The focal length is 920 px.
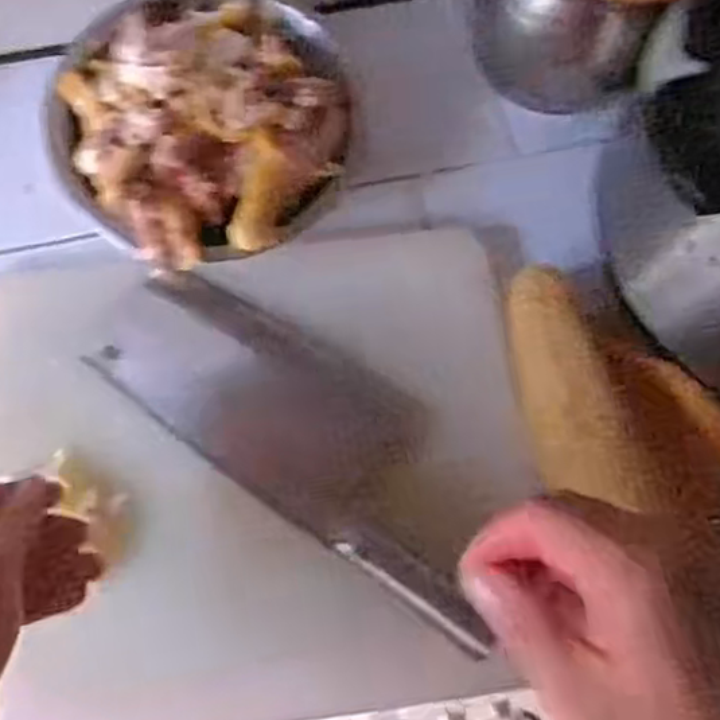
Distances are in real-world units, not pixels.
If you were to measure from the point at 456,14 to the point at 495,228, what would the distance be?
19.1 centimetres

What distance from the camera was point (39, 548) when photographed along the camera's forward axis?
452mm

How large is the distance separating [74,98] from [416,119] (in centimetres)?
28.8

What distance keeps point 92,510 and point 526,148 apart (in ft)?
1.33

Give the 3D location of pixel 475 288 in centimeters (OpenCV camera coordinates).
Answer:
(7.7, -5.2, 64.0)

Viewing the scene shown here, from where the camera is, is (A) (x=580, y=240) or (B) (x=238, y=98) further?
(A) (x=580, y=240)

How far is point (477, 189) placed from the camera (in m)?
0.75

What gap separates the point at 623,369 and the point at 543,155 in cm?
17.7

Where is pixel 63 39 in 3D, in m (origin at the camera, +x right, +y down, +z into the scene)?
(-0.213, -0.230, 0.621)

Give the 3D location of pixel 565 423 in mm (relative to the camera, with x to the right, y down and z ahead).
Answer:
(124, 33, 599)

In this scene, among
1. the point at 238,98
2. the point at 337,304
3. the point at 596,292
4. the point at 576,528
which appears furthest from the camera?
the point at 337,304

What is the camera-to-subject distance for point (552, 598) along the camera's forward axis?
0.35 m

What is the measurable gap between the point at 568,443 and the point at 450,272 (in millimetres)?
136

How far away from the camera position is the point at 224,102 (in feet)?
1.84

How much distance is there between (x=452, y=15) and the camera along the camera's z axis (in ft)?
2.27

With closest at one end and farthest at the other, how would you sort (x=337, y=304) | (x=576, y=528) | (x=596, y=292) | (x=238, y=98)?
(x=576, y=528) → (x=238, y=98) → (x=596, y=292) → (x=337, y=304)

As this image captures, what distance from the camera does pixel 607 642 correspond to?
0.33 metres

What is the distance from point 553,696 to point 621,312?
0.32m

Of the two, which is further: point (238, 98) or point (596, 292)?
point (596, 292)

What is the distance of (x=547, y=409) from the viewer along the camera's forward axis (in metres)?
0.61

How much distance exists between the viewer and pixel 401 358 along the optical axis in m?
0.68

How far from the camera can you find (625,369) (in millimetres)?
623

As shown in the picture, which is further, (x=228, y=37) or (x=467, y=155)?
(x=467, y=155)
